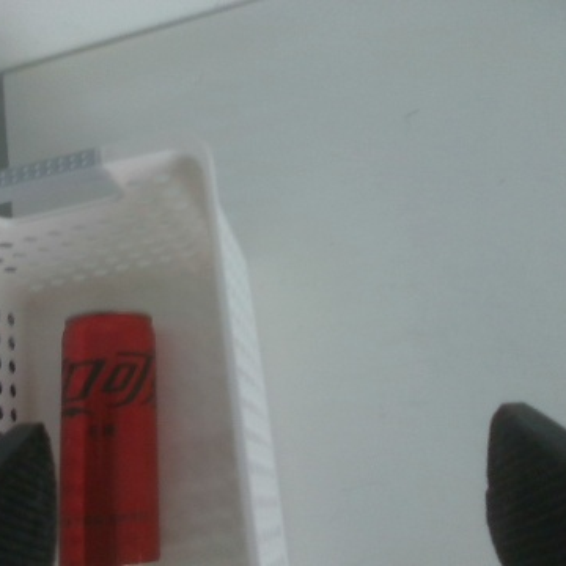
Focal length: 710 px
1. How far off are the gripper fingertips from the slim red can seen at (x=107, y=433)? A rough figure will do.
292 millimeters
